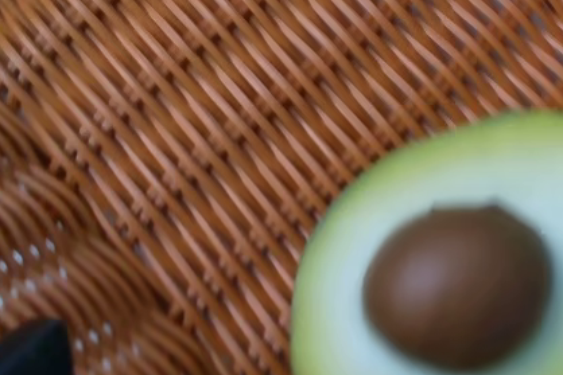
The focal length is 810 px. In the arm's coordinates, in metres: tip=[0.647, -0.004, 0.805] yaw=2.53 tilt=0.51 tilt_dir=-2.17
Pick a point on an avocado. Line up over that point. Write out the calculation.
Avocado: pixel (504, 274)
Where the gripper would land: (393, 314)
Offset right in the image ~ 0.021 m
Offset up in the image ~ 0.007 m
Image right, in the arm's axes = (cos(yaw), sin(yaw)) = (cos(2.53), sin(2.53)) = (-0.819, 0.574)
Image up, in the arm's axes = (-sin(yaw), cos(yaw)) = (-0.574, -0.819)
Move = offset right * image right + offset up * image up = 0.021 * (-0.819, 0.574) + 0.007 * (-0.574, -0.819) = (-0.021, 0.006) m
Goal = tip + move = (0.647, -0.004) + (-0.021, 0.006) = (0.626, 0.002) m
Distance to move = sqrt((-0.021)**2 + 0.006**2) = 0.022 m
Lined up before the move (within 0.02 m)? 0.022 >= 0.02, so no
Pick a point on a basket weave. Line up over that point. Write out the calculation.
Basket weave: pixel (209, 6)
Where the gripper would land: (393, 314)
Offset right in the image ~ -0.046 m
Offset up in the image ~ 0.075 m
Image right, in the arm's axes = (cos(yaw), sin(yaw)) = (cos(2.53), sin(2.53)) = (-0.819, 0.574)
Image up, in the arm's axes = (-sin(yaw), cos(yaw)) = (-0.574, -0.819)
Move = offset right * image right + offset up * image up = -0.046 * (-0.819, 0.574) + 0.075 * (-0.574, -0.819) = (-0.005, -0.088) m
Goal = tip + move = (0.647, -0.004) + (-0.005, -0.088) = (0.642, -0.092) m
Distance to move = sqrt((-0.005)**2 + (-0.088)**2) = 0.088 m
Lined up before the move (within 0.02 m)? 0.088 >= 0.02, so no
